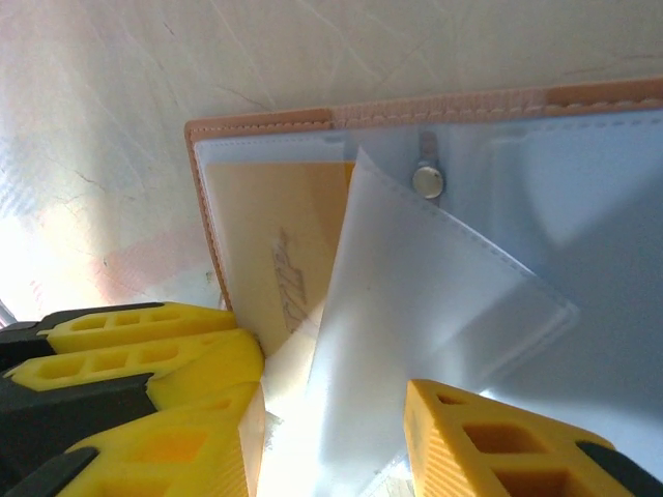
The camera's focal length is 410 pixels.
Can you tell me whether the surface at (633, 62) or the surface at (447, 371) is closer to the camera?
the surface at (633, 62)

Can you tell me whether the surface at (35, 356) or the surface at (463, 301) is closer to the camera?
the surface at (463, 301)

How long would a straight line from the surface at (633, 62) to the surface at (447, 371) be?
about 7.0 cm

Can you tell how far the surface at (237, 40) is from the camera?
about 10.4 cm

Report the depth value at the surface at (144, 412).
about 9.8 cm

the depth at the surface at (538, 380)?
about 8.7 cm

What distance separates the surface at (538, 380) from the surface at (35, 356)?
about 13.8 cm

